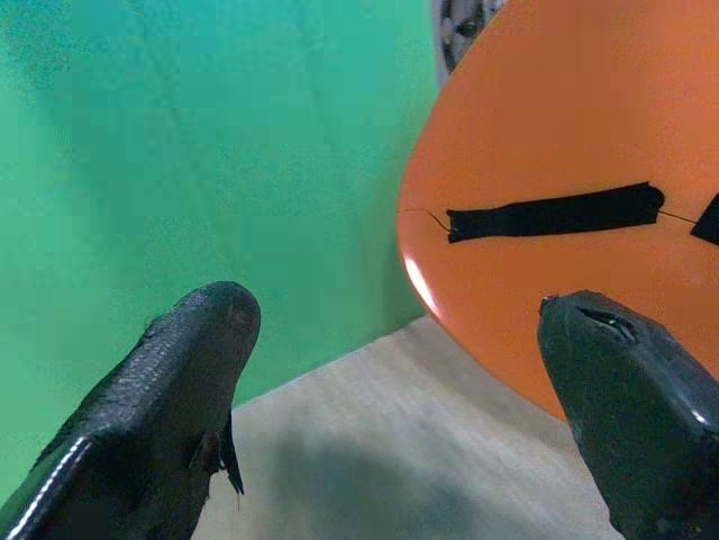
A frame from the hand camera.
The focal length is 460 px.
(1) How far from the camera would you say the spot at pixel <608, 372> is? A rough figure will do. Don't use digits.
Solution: Eight centimetres.
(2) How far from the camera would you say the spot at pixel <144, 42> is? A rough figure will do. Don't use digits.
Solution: Twenty-three centimetres.
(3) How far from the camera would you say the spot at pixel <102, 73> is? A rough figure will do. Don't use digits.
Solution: Twenty-three centimetres.
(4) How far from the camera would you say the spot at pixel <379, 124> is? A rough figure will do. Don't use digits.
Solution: Thirty-one centimetres.
